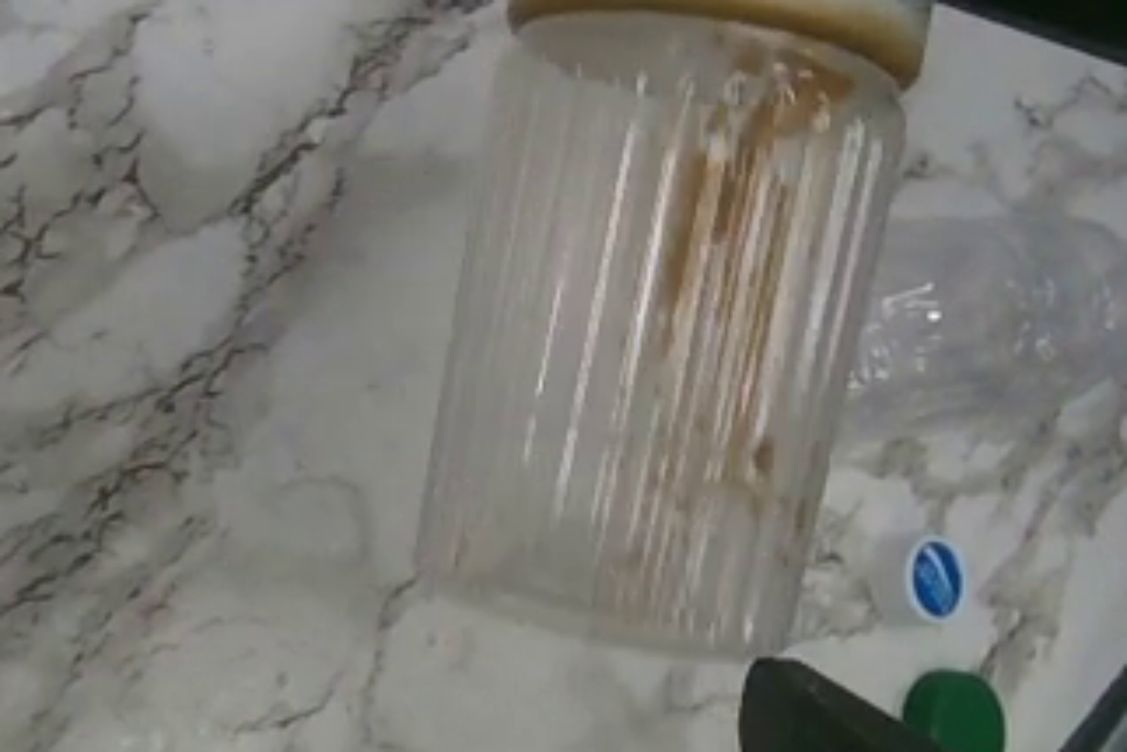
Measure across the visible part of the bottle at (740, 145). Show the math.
Actual size ≈ 5.5 cm
Edges: (494, 102), (897, 174)
Size in pixels = √((897 − 494)² + (174 − 102)²) = 409 px
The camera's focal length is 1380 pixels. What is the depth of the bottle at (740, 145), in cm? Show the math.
Depth = focal length × actual size / size in pixels = 1380 × 5.5 / 409 = 18.6 cm
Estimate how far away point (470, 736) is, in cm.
36.3
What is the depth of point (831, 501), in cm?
44.3
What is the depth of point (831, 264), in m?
0.175
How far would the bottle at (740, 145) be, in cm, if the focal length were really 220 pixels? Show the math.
Depth = focal length × actual size / size in pixels = 220 × 5.5 / 409 = 3.0 cm
